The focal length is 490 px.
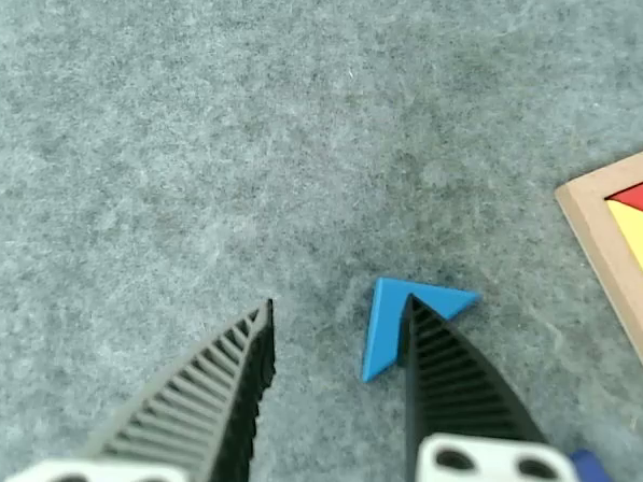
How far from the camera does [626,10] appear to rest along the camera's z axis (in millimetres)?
187

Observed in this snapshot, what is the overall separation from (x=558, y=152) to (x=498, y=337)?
71 mm

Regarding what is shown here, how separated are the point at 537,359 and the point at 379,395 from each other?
0.05m

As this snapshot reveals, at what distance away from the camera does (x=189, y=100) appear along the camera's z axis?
0.19 meters

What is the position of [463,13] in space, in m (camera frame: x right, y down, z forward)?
(0.056, -0.089, 0.190)

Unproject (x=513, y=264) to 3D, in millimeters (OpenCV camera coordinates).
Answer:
(67, 8, 169)

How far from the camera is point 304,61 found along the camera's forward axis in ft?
0.62

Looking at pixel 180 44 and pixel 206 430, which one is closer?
pixel 206 430

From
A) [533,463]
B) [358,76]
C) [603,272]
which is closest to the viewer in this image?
[533,463]

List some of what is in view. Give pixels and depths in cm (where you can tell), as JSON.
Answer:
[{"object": "light blue triangle", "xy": [393, 317]}, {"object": "tray", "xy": [614, 238], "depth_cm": 16.3}]

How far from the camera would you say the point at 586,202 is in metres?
0.17

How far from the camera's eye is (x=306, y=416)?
162 mm

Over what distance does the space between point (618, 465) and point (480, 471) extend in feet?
0.37

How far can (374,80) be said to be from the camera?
0.610ft

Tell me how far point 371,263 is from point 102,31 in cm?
14.2

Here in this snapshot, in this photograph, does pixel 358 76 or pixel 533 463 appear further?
pixel 358 76

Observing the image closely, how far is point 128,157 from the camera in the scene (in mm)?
184

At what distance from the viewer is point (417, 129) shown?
18.1cm
